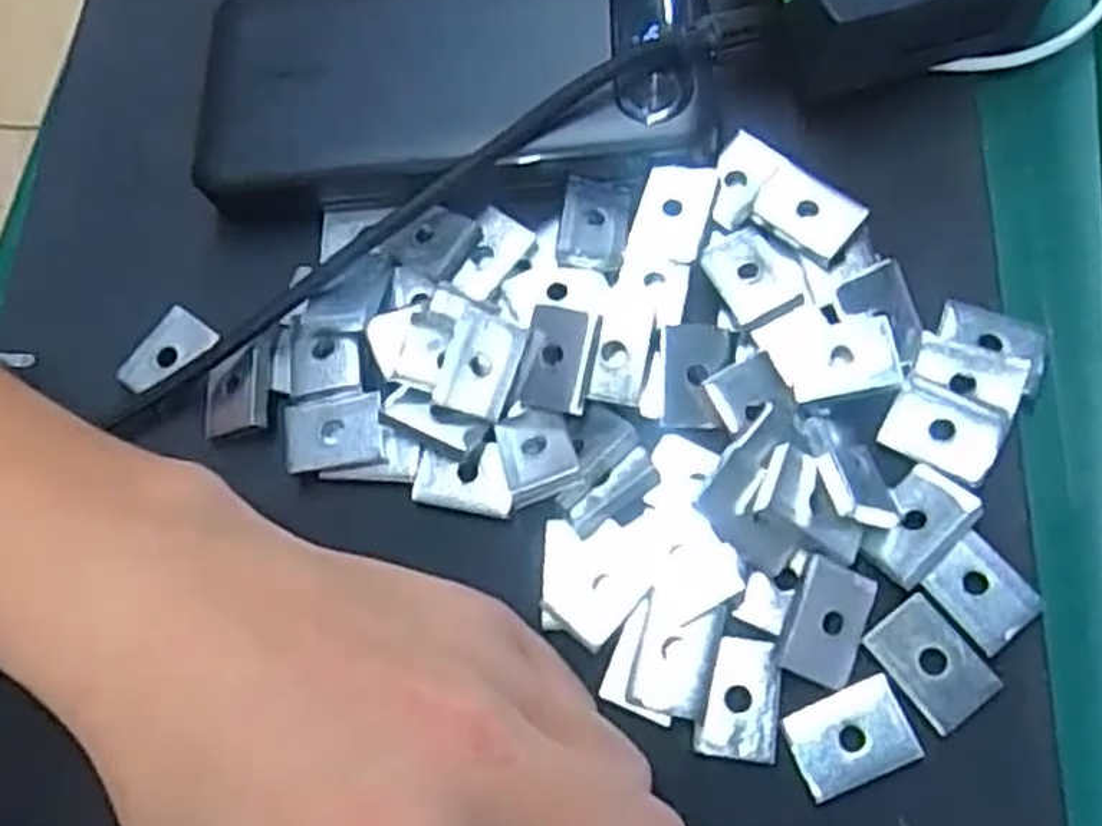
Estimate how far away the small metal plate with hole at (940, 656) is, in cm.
22.9
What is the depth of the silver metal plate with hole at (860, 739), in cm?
22.7
